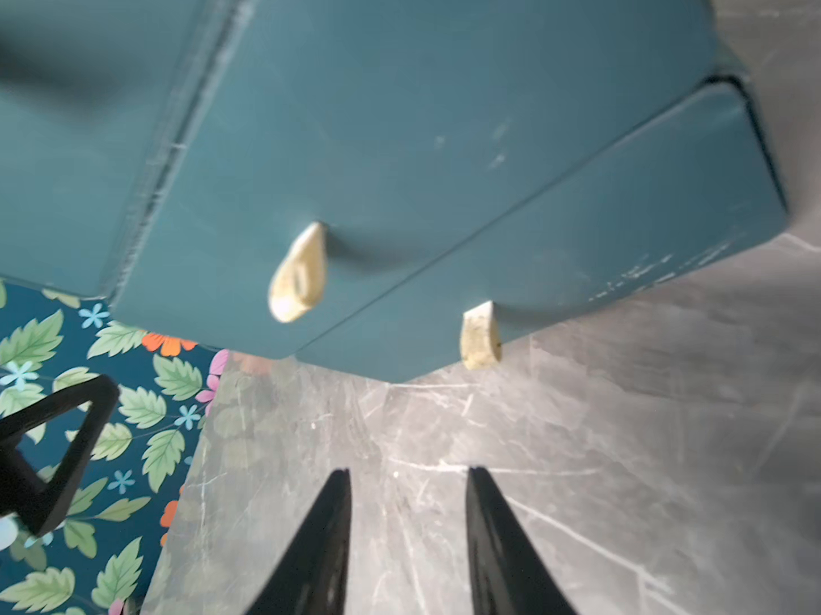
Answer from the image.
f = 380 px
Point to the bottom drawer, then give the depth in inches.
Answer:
<602, 222>, 4 in
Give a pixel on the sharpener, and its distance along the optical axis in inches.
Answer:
I can't find the sharpener in this picture.
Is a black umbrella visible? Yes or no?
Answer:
no
